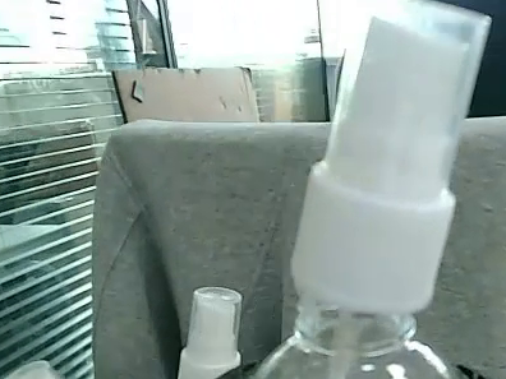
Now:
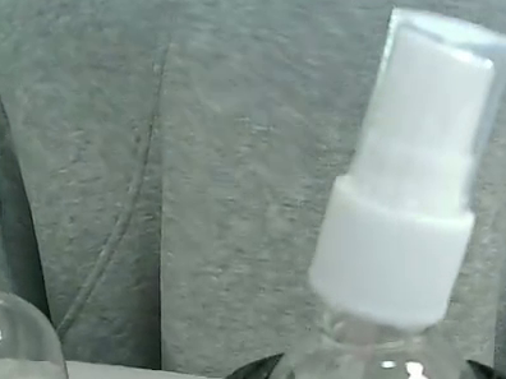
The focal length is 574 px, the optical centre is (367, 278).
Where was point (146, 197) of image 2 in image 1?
[265, 283]
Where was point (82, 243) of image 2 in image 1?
hidden
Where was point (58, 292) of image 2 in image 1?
hidden
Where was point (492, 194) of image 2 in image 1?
out of view
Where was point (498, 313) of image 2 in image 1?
out of view
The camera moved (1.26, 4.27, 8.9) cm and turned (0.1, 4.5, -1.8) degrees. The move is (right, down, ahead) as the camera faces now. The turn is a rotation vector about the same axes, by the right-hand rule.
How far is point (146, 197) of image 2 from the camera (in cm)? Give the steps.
In image 1: (265, 283)
Lens distortion: small
Without the rotation = (265, 283) rotated by (-0.1, -4.5, 1.8) degrees = (218, 280)
Shift in y = 280 − 197 = 83 px
Pixels from centre = 280 − 278 = 2 px
Depth = (focal length × move down − pixels from centre × move ahead) / shift = (574 × 4.27 − 2 × 8.9) / 83 = (2450.98 − 17.8) / 83 = 2433.18 / 83 = 29.3 cm
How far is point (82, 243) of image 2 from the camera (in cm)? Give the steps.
In image 1: hidden, so can't triangulate
Depth ≈ 30.6 cm
